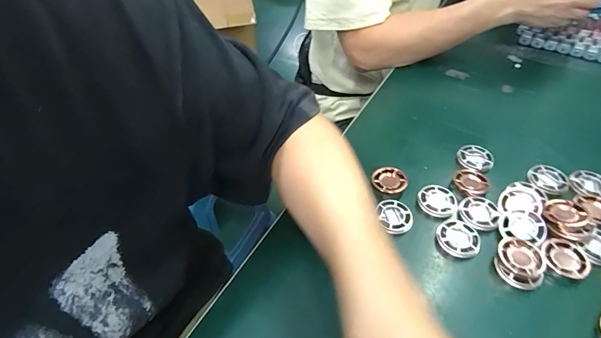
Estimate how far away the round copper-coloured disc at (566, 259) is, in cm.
32.6
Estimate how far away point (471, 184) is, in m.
0.391
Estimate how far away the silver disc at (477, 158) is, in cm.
42.2
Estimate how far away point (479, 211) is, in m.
0.363
